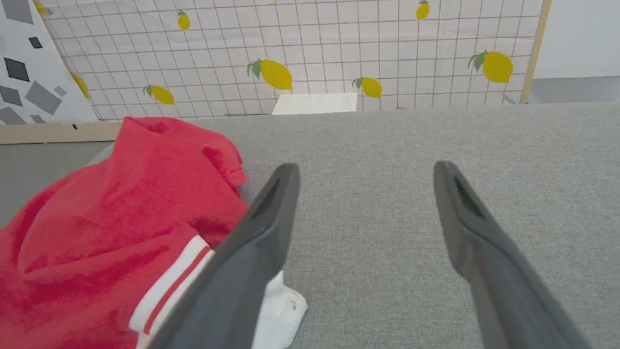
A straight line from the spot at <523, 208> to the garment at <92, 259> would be 31 centimetres long.
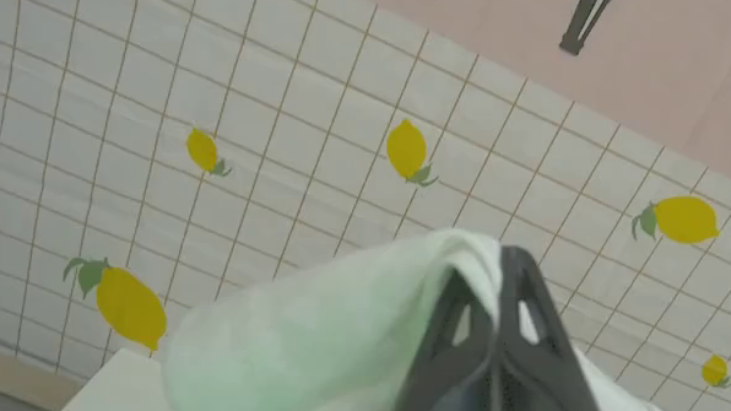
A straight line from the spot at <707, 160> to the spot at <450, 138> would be 25 centimetres long.
